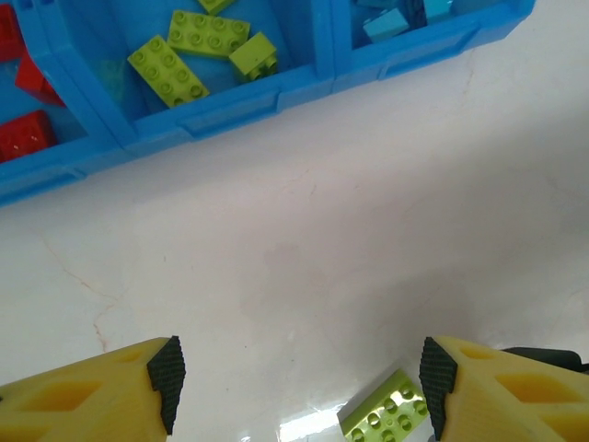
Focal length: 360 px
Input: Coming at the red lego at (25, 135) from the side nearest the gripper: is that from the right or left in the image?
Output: right
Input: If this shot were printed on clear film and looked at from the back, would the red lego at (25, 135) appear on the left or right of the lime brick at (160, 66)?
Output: right
